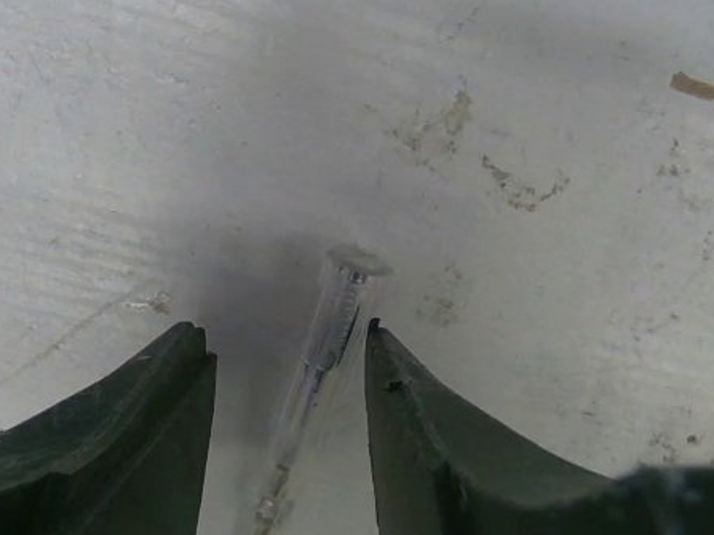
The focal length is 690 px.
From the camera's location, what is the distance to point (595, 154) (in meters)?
0.151

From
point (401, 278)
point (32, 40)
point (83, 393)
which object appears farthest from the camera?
point (401, 278)

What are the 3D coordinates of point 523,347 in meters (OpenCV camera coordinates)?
(0.038, 0.018, 0.163)

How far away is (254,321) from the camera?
15.5cm

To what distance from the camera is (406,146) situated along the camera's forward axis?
0.481 feet

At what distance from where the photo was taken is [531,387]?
166mm

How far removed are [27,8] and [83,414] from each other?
0.286ft

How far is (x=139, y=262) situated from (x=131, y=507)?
75 mm

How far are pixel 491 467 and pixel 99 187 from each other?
4.10 inches

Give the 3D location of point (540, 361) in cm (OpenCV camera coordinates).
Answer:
(4.2, 2.2, 16.4)

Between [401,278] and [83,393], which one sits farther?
[401,278]

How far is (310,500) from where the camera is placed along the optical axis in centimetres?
17.0

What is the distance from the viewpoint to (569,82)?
0.146 m

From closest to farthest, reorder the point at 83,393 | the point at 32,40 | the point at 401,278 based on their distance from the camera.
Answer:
the point at 83,393, the point at 32,40, the point at 401,278

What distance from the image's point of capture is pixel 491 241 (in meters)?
0.155

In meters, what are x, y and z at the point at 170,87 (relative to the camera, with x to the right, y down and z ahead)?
(-0.038, -0.037, 0.139)

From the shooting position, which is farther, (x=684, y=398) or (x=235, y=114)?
(x=684, y=398)

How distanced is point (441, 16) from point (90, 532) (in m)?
0.114

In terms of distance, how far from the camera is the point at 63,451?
3.05 inches

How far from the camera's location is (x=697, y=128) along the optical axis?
0.495 feet

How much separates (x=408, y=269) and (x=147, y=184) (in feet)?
0.195

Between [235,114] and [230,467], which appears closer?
[235,114]

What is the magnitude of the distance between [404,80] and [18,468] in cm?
10.4
